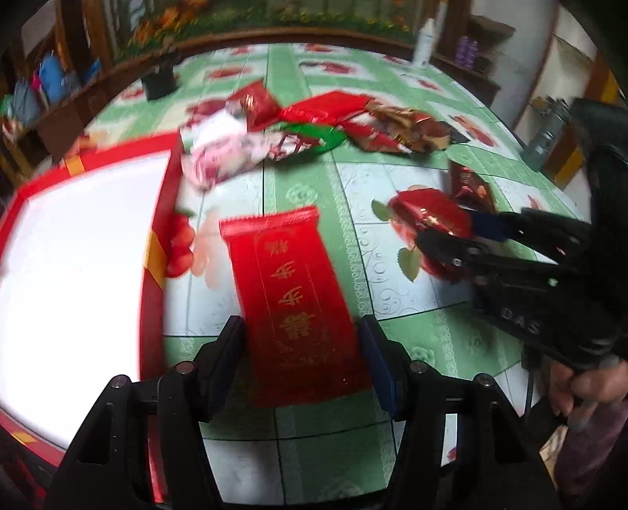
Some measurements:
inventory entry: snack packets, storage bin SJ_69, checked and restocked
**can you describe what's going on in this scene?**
a black gripper is reaching over a table covered with a green and white patterned cloth, with a shiny packet lying between its fingers. more colourful wrappers are piled further back, and a white panel with a red border sits on the left. another black gripper and part of a hand show up on the right.

**Which one is farther, camera-wise: the surface at (156,224) or the surface at (366,201)?**
Looks like the surface at (366,201).

**Let me know the depth of the long red packet located at (294,297).**
The long red packet located at (294,297) sits about 11.7 cm away.

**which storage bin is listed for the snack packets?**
the snack packets are listed in storage bin SJ_69.

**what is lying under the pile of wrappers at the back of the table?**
a green and white patterned tablecloth

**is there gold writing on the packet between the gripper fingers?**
yes, it has gold characters running down its front.

**Distance from camera: which is greater, the surface at (224,173) or the surface at (397,308)?**
the surface at (224,173)

